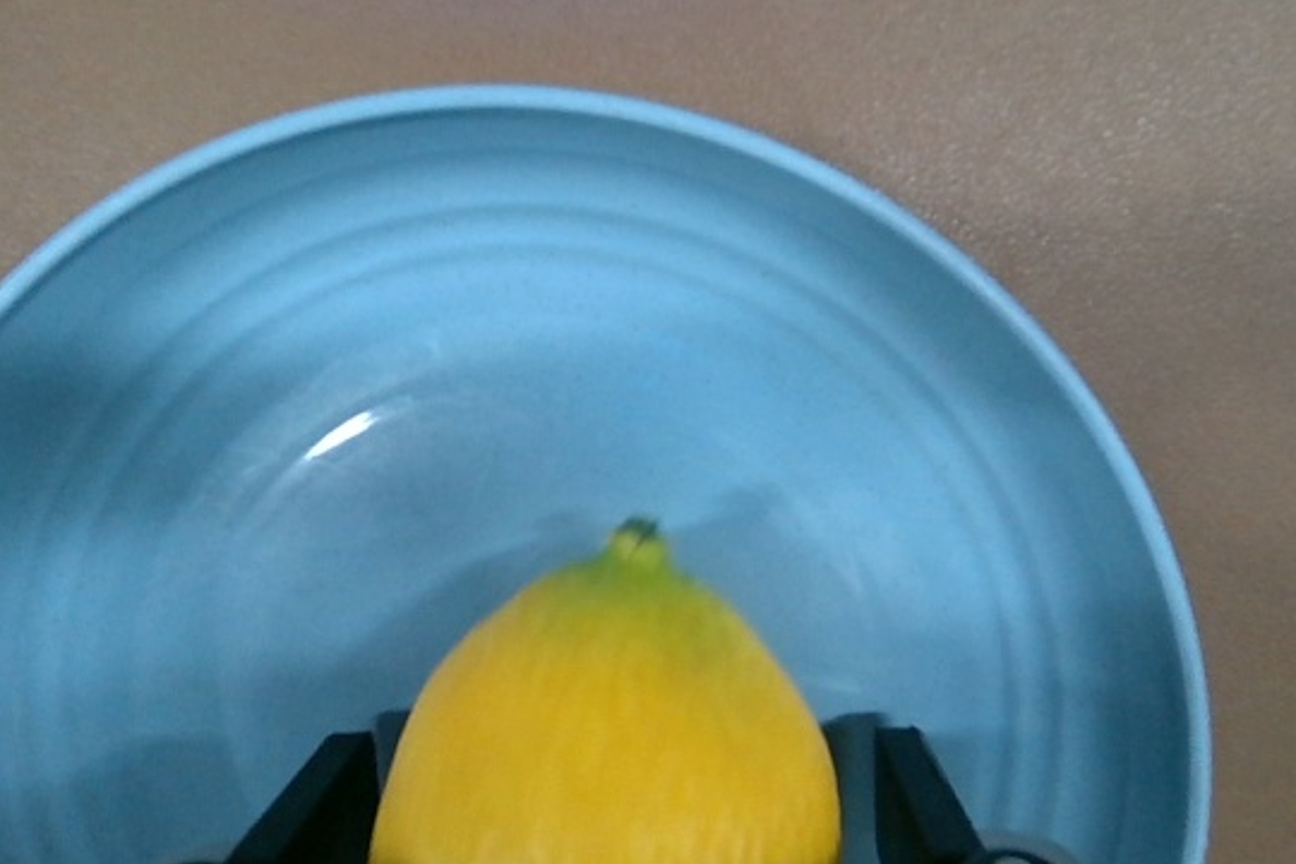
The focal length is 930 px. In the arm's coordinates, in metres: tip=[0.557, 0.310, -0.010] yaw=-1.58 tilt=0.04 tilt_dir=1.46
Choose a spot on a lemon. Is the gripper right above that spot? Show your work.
Lemon: pixel (603, 771)
Spot straight below the gripper: (628, 749)
Gap right in the picture ≈ 0.004 m
Gap up in the picture ≈ 0.026 m, ignoring height (the point only appears below the landing spot because of the viewpoint)
Picture right, in the arm's axes = (cos(yaw), sin(yaw)) = (cos(-1.58), sin(-1.58)) = (-0.009, -1.000)
Picture up, in the arm's axes = (-sin(yaw), cos(yaw)) = (1.000, -0.009)
Move = gap right × picture right + gap up × picture up = 0.004 × (-0.009, -1.000) + 0.026 × (1.000, -0.009) = (0.026, -0.004) m
Target = tip + move = (0.557, 0.310) + (0.026, -0.004) = (0.583, 0.306) m
Length of the move = √(0.026² + (-0.004)²) = 0.026 m
Lined up (within 0.02 m)? 0.026 ≥ 0.02, so no
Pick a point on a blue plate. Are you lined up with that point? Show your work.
Blue plate: pixel (517, 313)
Spot straight below the gripper: (628, 749)
Gap right in the picture ≈ -0.014 m
Gap up in the picture ≈ 0.077 m
Picture right, in the arm's axes = (cos(yaw), sin(yaw)) = (cos(-1.58), sin(-1.58)) = (-0.009, -1.000)
Picture up, in the arm's axes = (-sin(yaw), cos(yaw)) = (1.000, -0.009)
Move = gap right × picture right + gap up × picture up = -0.014 × (-0.009, -1.000) + 0.077 × (1.000, -0.009) = (0.077, 0.013) m
Target = tip + move = (0.557, 0.310) + (0.077, 0.013) = (0.634, 0.323) m
Length of the move = √(0.077² + 0.013²) = 0.078 m
Lined up (within 0.02 m)? 0.078 ≥ 0.02, so no
